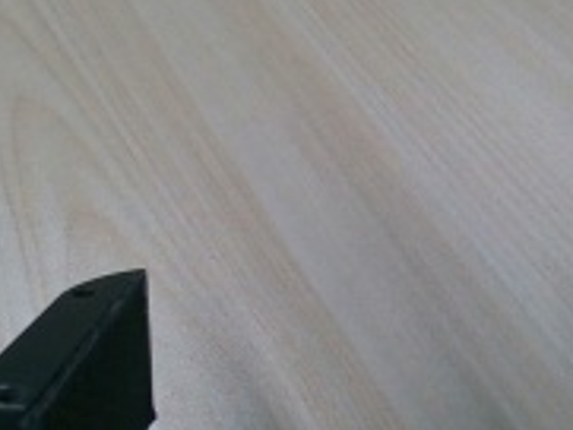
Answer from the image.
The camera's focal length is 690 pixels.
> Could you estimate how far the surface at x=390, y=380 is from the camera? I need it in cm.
12.7 centimetres.
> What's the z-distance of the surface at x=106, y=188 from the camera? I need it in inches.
6.3 inches.
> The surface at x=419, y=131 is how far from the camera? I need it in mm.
158 millimetres.
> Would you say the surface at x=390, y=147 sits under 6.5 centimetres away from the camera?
No.
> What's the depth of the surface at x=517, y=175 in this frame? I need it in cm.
14.8 centimetres.
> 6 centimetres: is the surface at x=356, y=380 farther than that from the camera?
Yes.
